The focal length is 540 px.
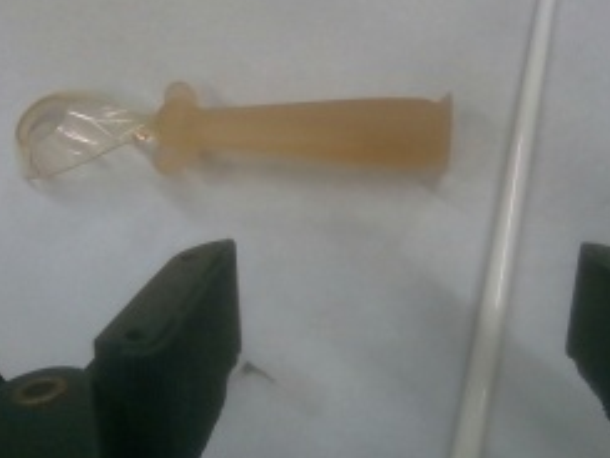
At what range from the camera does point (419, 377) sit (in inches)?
5.27

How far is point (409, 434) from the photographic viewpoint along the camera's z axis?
5.13 inches

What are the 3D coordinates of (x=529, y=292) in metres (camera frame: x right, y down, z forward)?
(0.058, 0.016, 0.135)

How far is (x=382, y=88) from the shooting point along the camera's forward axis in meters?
0.158

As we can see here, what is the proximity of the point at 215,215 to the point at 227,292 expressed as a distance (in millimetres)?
65

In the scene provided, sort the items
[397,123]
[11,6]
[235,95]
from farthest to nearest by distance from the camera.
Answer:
[11,6]
[235,95]
[397,123]

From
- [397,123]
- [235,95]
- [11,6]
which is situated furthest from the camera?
[11,6]

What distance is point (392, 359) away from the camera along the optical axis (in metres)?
0.136

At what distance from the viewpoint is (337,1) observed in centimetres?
16.9

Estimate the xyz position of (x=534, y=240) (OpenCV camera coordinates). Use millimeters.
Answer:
(61, 3, 138)

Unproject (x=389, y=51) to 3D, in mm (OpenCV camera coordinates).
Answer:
(26, -53, 161)

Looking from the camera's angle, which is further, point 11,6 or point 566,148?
point 11,6

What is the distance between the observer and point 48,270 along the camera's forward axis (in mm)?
159

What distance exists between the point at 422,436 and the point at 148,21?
0.149 m

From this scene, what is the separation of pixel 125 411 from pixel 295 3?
140mm

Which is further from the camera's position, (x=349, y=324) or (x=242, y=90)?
(x=242, y=90)

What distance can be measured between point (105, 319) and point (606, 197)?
0.456ft

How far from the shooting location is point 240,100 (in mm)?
165

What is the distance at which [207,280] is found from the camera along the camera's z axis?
0.280 ft

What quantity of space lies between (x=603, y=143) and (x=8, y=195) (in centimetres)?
17.2

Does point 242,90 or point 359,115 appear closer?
point 359,115

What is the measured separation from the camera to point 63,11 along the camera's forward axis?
0.184 m
